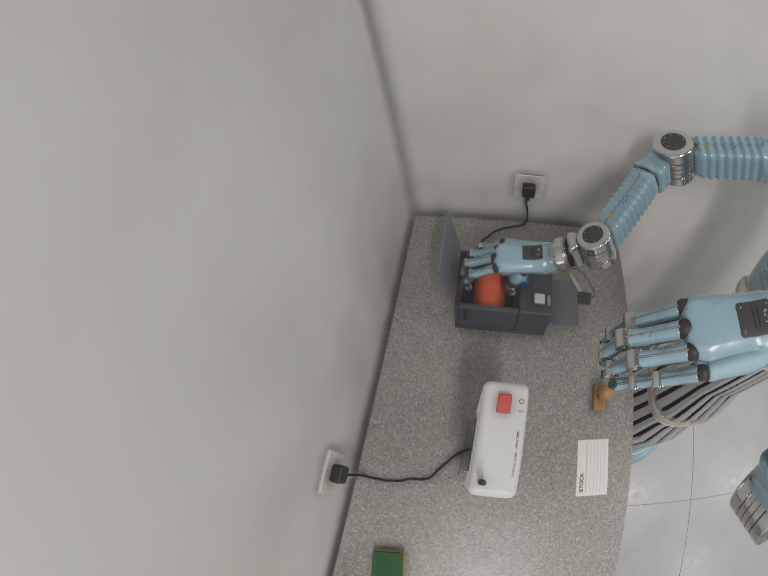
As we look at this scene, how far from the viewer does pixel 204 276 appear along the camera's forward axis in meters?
0.282

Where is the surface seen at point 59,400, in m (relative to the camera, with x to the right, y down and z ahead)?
(-0.204, 0.071, 0.146)

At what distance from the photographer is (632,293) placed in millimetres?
1143

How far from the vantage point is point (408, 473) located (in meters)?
0.687

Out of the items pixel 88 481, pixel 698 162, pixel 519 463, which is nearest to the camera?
pixel 88 481

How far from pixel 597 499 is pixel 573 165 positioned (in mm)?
789

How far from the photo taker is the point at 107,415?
183mm

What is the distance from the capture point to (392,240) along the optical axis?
2.858 ft

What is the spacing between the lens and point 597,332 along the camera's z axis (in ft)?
2.462

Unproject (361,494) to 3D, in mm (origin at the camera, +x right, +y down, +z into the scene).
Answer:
(-49, 454, 679)

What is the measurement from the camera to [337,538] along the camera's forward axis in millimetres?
644

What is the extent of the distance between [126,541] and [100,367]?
151 mm

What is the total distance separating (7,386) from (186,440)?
6.87 inches

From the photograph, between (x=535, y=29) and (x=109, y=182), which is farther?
(x=535, y=29)

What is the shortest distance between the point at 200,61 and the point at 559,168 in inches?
32.53

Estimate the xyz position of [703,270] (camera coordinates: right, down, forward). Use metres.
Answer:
(1.163, -0.064, 0.902)

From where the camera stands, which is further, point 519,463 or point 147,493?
point 519,463

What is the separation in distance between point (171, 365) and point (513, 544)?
2.348 feet

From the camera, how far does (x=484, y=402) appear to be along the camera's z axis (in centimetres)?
47.2

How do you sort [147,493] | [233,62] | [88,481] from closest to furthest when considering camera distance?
[88,481]
[147,493]
[233,62]

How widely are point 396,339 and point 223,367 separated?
1.894ft

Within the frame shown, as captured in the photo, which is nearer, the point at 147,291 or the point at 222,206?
the point at 147,291

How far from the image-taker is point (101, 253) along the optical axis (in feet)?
0.586
